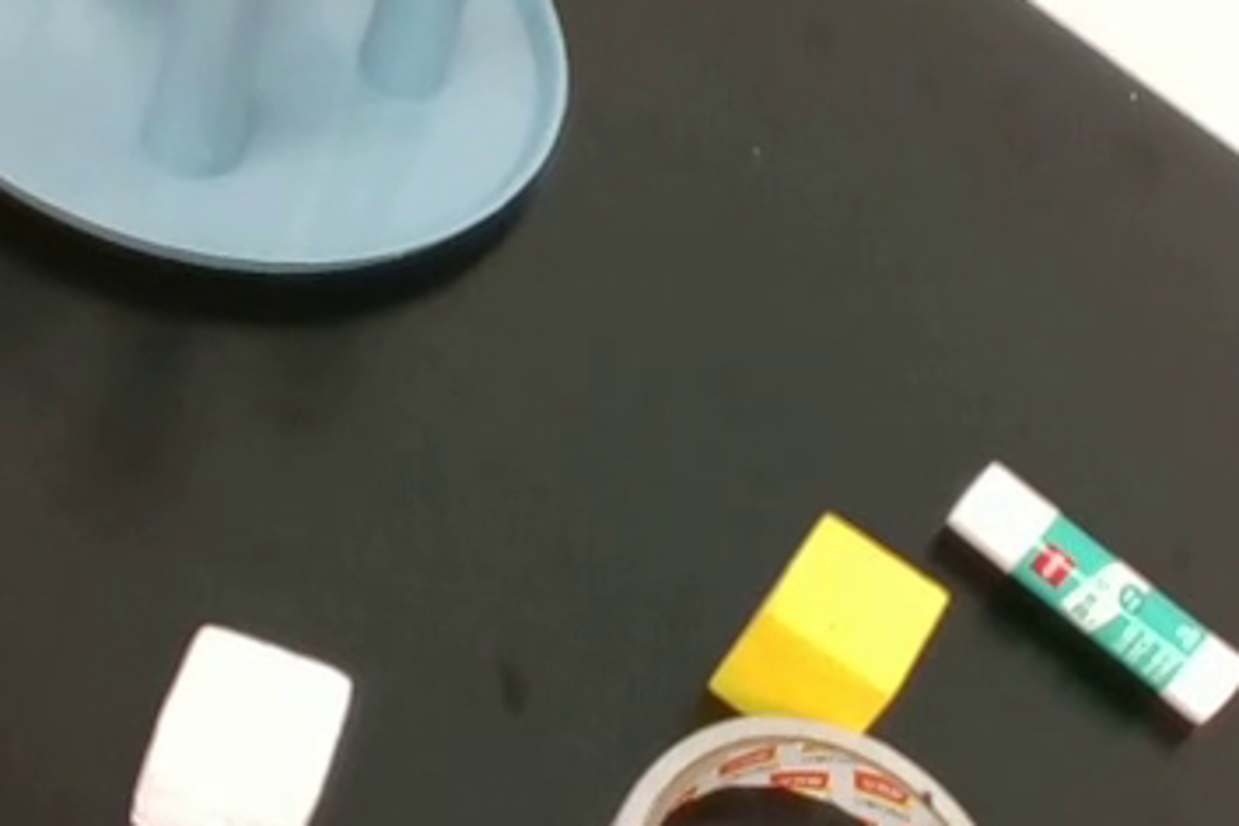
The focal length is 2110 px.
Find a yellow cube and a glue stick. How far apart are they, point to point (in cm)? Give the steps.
Yellow cube: at (838, 631), depth ≈ 47.5 cm
Glue stick: at (1002, 516), depth ≈ 54.5 cm
Gap across the image ≈ 5.6 cm
Depth gap = 54.5 − 47.5 = 7.0 cm
Total distance = √(gap across the image² + depth gap²) = √(5.6² + 7.0²) = 9.0 cm
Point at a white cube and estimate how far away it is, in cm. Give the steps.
Position in the image: (246, 733)
Edge pixels: (158, 722), (324, 778)
Apparent size = √((324 − 158)² + (778 − 722)²) = 175 px
Real size ≈ 3.5 cm
Distance from the camera = focal length × real size / apparent size = 2110 × 3.5 / 175 = 42.2 cm
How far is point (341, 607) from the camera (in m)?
0.48
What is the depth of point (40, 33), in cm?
54.6
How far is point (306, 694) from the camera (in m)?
0.43
